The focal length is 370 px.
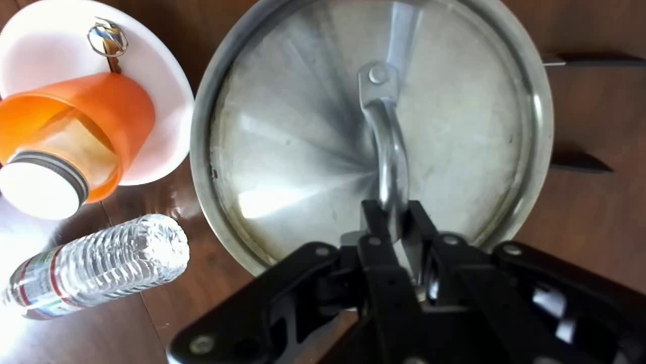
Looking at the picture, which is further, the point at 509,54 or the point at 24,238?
the point at 24,238

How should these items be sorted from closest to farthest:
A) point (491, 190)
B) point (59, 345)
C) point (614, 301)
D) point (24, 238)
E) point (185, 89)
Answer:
point (614, 301)
point (491, 190)
point (185, 89)
point (24, 238)
point (59, 345)

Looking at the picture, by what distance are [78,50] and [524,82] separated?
289 mm

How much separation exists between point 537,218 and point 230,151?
12.39 inches

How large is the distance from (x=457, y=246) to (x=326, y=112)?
87 mm

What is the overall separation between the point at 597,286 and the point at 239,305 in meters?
0.10

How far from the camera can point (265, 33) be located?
0.553 feet

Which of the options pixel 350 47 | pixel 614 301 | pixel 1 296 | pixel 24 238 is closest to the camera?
pixel 614 301

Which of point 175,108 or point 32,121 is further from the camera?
point 175,108

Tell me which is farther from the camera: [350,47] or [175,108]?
[175,108]

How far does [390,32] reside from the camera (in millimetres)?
166

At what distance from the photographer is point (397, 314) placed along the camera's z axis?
0.09 meters

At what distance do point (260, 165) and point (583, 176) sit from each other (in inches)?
12.14

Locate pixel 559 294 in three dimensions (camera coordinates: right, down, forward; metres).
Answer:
(0.066, 0.031, 0.104)

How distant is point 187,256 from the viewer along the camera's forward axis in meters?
0.35

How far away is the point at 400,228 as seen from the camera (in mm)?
158

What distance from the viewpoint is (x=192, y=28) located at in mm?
272

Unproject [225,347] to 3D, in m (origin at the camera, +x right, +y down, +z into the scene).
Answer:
(-0.022, 0.036, 0.083)

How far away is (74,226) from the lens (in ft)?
1.20

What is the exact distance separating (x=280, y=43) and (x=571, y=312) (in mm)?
149

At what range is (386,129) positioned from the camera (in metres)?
0.16

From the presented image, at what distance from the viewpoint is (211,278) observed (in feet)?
1.32

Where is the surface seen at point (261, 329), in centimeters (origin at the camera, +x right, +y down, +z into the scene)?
(-1.5, 3.5, 8.8)
